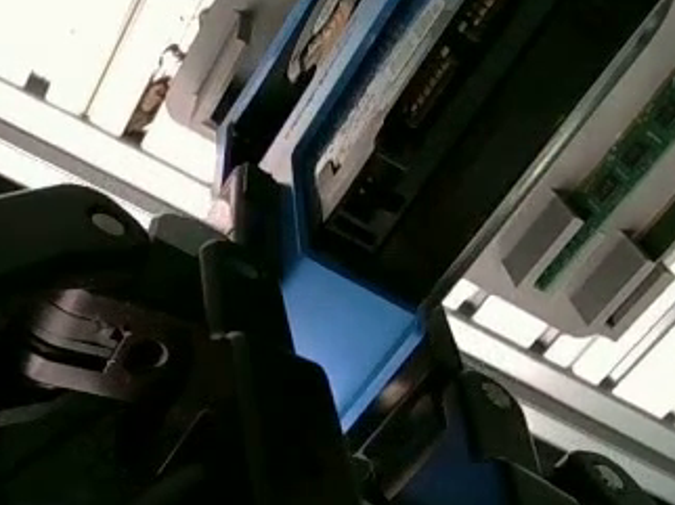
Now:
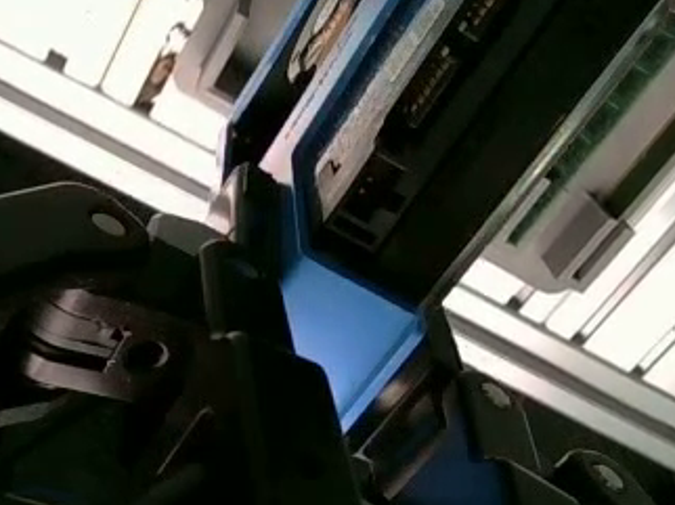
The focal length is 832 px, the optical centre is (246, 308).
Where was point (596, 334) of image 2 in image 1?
[626, 379]
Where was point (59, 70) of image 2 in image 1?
[41, 96]
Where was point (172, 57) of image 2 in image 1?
[165, 82]
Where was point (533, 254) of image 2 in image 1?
[562, 298]
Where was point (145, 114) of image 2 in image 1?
[136, 144]
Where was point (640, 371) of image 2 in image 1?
[673, 418]
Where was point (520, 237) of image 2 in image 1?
[550, 282]
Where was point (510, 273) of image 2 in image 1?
[535, 316]
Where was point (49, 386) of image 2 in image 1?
on the gripper
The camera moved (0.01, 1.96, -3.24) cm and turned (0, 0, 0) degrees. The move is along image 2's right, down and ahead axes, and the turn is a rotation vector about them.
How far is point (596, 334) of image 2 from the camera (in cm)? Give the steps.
Same point in image 1: (626, 379)
Lens distortion: small
Corrected for the turn = (626, 379) rotated by (0, 0, 0) degrees = (626, 379)
Disparity in y = 379 − 334 = 45 px
Pixels from centre = 379 − 308 = 71 px
Depth = (focal length × move down − pixels from centre × move ahead) / disparity = (832 × 1.96 − 71 × (-3.24)) / 45 = (1630.72 − (-230.04)) / 45 = 1860.76 / 45 = 41.4 cm
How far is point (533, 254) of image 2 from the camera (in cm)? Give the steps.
Same point in image 1: (562, 298)
Lens distortion: small
Corrected for the turn = (562, 298) rotated by (0, 0, 0) degrees = (562, 298)
Disparity in y = 298 − 254 = 44 px
Pixels from centre = 298 − 308 = -10 px
Depth = (focal length × move down − pixels from centre × move ahead) / disparity = (832 × 1.96 − (-10) × (-3.24)) / 44 = (1630.72 − 32.4) / 44 = 1598.32 / 44 = 36.3 cm
